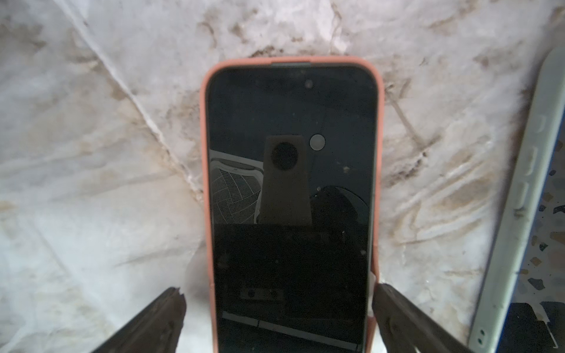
1. The spot at 465,101 is how far from the camera?
(a) 3.4 inches
(b) 7.7 inches
(c) 5.1 inches
(d) 2.2 inches
(a)
2. Is the spot at 450,210 less than 1 inch away from where the picture was taken?
(a) No
(b) Yes
(a)
3. Is the spot at 151,185 less than 6.8 inches away from where the picture was taken?
(a) Yes
(b) No
(a)
4. What is the distance between the camera and the spot at 187,331?
(a) 4.0 inches
(b) 6.2 inches
(c) 2.6 inches
(a)
5. Guess how far the spot at 58,148 is from the lens.
(a) 2.0 inches
(b) 3.6 inches
(b)
6. Say how far the spot at 151,185 is from the spot at 58,148.
(a) 1.2 inches
(b) 2.8 inches
(c) 1.8 inches
(d) 4.2 inches
(c)
